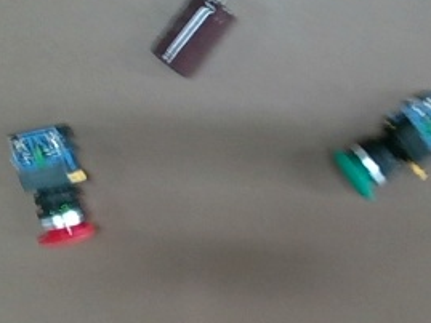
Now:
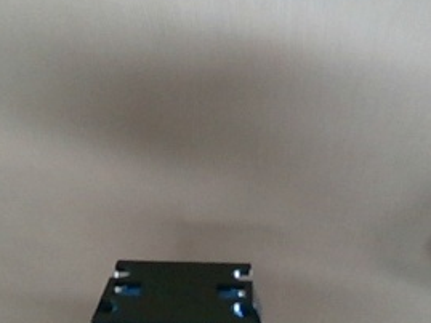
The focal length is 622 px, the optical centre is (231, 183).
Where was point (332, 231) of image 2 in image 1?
[100, 54]
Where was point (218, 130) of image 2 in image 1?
[32, 14]
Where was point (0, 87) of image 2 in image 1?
out of view
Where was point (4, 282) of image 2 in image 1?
out of view
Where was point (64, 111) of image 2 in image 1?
out of view
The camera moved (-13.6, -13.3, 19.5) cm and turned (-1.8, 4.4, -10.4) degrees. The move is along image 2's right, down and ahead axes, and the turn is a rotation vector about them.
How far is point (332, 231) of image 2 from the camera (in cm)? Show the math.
Match in image 1: (100, 54)
Lens distortion: small
With the camera's turn undone = (100, 54) rotated by (1.8, -4.4, 10.4) degrees = (76, 5)
Parallax in x = 76 - 332 = -256 px
Pixels from centre = 76 - 231 = -155 px
Depth = (focal length * move right - pixels from centre * move ahead) / parallax = (622 * (-13.6) - (-155) * 19.5) / (-256) = (-8459.2 - (-3022.5)) / (-256) = -5436.7 / (-256) = 21.2 cm
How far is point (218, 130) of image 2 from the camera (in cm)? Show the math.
Match in image 1: (32, 14)
Lens distortion: small
With the camera's turn undone = (32, 14) rotated by (1.8, -4.4, 10.4) degrees = (13, -51)
Parallax in x = 13 - 218 = -205 px
Pixels from centre = 13 - 231 = -218 px
Depth = (focal length * move right - pixels from centre * move ahead) / parallax = (622 * (-13.6) - (-218) * 19.5) / (-205) = (-8459.2 - (-4251)) / (-205) = -4208.2 / (-205) = 20.5 cm
